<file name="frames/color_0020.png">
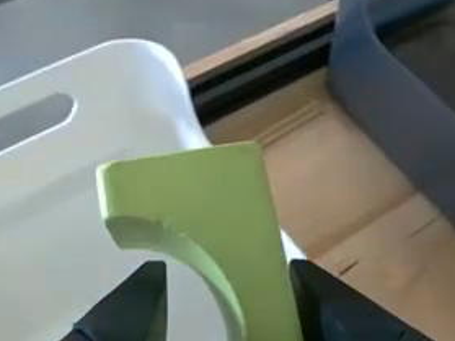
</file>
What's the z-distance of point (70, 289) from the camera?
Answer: Approximately 231 millimeters
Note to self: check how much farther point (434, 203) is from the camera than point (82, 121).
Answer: Approximately 53 millimeters
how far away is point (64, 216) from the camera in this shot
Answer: Approximately 249 millimeters
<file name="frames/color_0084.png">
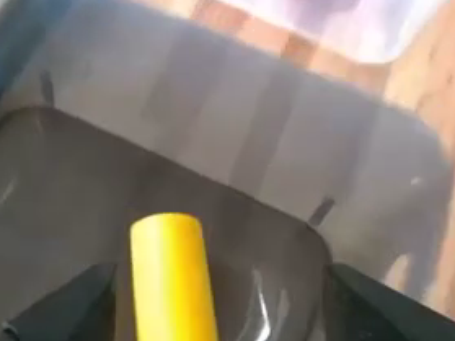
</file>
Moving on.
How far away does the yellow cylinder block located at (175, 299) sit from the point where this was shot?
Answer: Approximately 192 millimeters
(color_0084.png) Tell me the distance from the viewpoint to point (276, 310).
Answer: Approximately 224 millimeters
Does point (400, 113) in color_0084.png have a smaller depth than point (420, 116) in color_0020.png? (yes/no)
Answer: Yes
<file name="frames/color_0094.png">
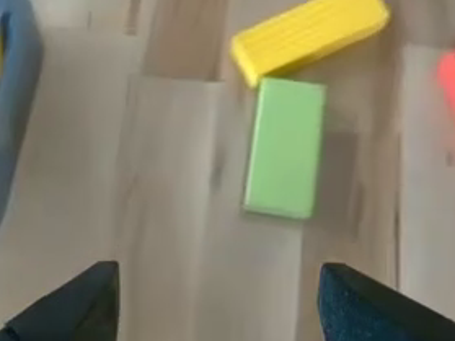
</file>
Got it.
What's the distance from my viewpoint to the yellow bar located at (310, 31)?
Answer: Approximately 252 millimeters
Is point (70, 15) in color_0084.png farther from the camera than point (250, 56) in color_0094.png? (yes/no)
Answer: No
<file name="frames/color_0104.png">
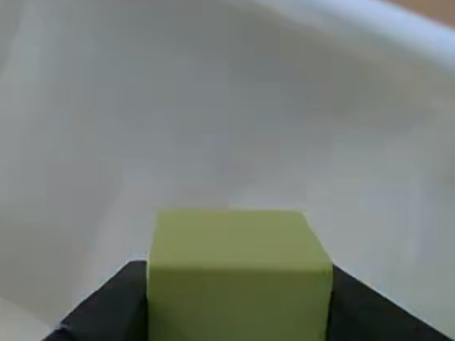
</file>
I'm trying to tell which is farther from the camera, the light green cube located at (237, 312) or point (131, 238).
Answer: Point (131, 238)
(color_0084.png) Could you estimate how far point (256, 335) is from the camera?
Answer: Approximately 218 millimeters
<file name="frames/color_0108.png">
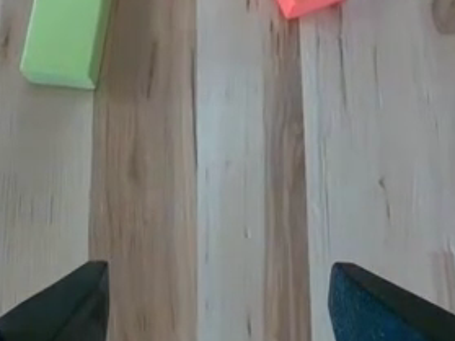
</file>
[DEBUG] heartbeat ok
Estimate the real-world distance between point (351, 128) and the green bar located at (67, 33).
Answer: Approximately 122 millimeters
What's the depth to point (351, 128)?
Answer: Approximately 222 millimeters
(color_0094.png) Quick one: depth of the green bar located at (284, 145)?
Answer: Approximately 237 millimeters
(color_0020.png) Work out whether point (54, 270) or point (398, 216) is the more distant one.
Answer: Point (398, 216)
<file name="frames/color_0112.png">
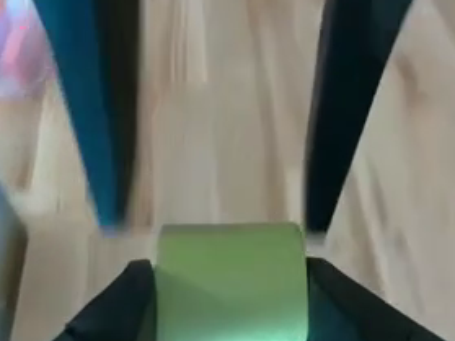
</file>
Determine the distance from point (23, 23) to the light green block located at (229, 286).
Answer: Approximately 363 millimeters
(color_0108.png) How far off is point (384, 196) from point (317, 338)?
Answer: Approximately 62 millimeters
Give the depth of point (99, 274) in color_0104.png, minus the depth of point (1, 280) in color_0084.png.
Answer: -36 millimeters
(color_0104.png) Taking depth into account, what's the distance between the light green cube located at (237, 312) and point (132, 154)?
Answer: Approximately 95 millimeters
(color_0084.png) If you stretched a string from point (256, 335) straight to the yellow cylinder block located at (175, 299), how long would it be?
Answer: Approximately 45 millimeters
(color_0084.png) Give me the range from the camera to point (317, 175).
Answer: Approximately 232 millimeters
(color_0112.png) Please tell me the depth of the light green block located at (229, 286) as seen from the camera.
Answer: Approximately 94 millimeters
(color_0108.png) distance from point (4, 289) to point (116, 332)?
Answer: Approximately 48 millimeters
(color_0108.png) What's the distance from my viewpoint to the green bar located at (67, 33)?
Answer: Approximately 213 millimeters
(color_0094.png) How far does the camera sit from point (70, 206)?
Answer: Approximately 234 millimeters
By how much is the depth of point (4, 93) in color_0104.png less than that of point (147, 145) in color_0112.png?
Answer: 197 millimeters
